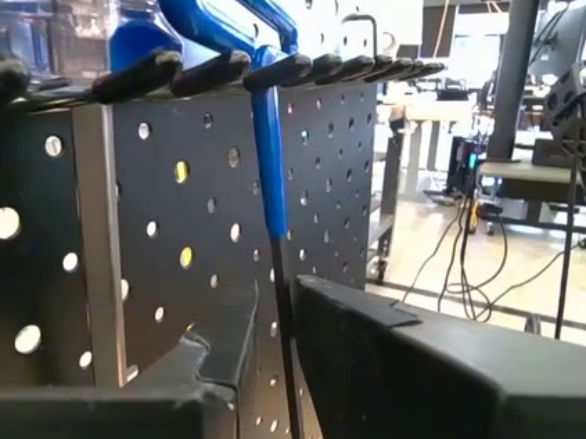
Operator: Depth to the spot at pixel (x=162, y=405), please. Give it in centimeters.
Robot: About 3.4cm.
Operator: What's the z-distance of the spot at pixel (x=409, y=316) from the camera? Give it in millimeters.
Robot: Roughly 70mm from the viewpoint.
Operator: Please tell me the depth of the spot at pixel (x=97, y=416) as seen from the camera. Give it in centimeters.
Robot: About 3.3cm.
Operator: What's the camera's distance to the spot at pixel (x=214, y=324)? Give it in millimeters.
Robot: 77mm or so.
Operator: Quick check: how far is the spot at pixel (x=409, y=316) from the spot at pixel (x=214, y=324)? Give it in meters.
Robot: I'd say 0.032m.
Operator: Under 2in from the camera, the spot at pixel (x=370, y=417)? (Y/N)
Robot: N
